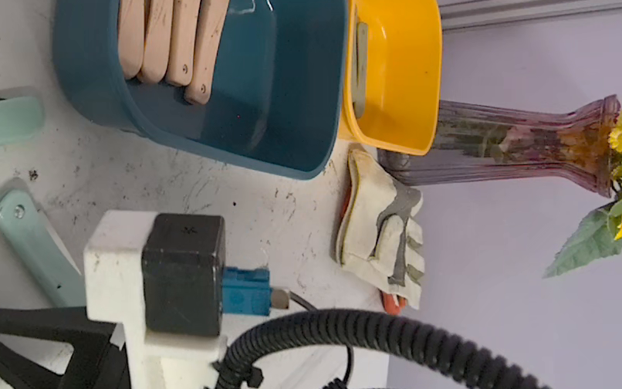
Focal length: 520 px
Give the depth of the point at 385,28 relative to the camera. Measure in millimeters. Looks like 642 mm.
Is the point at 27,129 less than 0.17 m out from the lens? Nope
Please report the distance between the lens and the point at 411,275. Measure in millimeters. Around 754 mm.
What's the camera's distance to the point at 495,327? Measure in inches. The camera is 32.0 in from the point at 495,327.
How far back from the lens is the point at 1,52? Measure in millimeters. Depth: 231 mm.
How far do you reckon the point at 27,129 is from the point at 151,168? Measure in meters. They're about 0.106 m apart.
